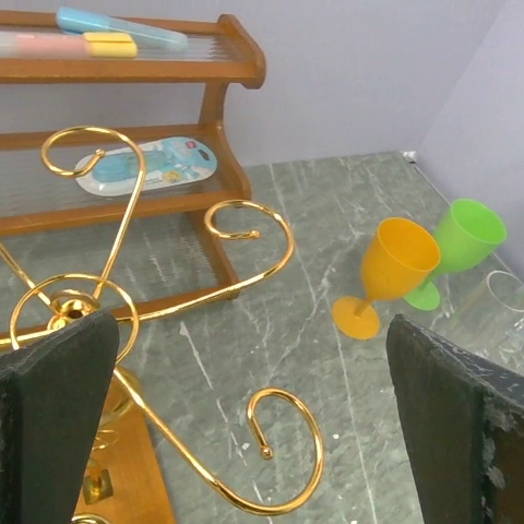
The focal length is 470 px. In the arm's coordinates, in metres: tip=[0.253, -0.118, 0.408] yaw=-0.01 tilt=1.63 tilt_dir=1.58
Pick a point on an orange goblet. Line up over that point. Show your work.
Orange goblet: at (384, 281)
Going straight down, the gripper lands: below the picture
Offset right in the picture ≈ 0.222 m
Offset up in the picture ≈ 0.286 m
Picture right, in the arm's axes = (cos(yaw), sin(yaw)) = (cos(-0.01), sin(-0.01)) = (1.000, -0.010)
Picture up, in the arm's axes = (-sin(yaw), cos(yaw)) = (0.010, 1.000)
Move = offset right × picture right + offset up × picture up = 0.222 × (1.000, -0.010) + 0.286 × (0.010, 1.000) = (0.225, 0.284) m
Goal = tip + move = (0.253, -0.118) + (0.225, 0.284) = (0.478, 0.166) m
Length of the move = √(0.225² + 0.284²) = 0.362 m
Lined up before the move (within 0.02 m)? 0.362 ≥ 0.02, so no
